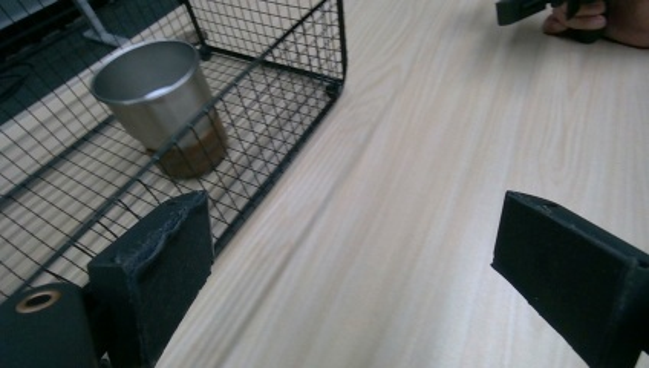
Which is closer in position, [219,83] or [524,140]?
[524,140]

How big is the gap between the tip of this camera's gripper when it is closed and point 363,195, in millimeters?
155

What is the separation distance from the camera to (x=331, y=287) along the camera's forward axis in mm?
223

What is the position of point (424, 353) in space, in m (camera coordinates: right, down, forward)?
(0.060, 0.100, 0.193)

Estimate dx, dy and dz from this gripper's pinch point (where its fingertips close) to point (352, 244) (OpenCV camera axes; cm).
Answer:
(1.1, 3.7, 12.8)

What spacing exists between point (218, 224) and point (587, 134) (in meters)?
0.32

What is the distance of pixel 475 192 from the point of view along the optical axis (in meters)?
0.26

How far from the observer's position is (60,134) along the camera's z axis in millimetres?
345

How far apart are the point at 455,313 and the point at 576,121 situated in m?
0.22

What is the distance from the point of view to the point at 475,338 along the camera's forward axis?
0.641 ft

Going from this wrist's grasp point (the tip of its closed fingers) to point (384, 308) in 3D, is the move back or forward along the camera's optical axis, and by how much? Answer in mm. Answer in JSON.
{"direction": "forward", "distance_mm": 98}

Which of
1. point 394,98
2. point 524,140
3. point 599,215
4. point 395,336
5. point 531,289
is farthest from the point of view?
point 394,98

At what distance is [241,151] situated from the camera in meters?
0.31

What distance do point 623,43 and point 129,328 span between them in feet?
1.63

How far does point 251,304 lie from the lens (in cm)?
22.0

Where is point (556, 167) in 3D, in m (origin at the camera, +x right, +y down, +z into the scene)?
(0.189, -0.013, 0.265)

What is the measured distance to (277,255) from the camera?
240 mm

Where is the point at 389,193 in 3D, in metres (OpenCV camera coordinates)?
(0.053, 0.008, 0.265)

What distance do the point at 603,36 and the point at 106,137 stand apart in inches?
21.43

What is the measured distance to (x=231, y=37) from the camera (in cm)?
44.4

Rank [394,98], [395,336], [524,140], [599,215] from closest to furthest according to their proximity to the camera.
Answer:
1. [395,336]
2. [599,215]
3. [524,140]
4. [394,98]

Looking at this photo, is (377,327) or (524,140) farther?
(524,140)

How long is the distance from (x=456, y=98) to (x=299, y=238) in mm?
210

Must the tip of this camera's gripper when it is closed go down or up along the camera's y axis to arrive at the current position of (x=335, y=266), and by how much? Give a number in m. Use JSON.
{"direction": "down", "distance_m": 0.051}

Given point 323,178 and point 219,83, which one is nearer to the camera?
point 323,178

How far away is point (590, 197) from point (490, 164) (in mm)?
72

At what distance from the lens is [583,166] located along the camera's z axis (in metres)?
0.26
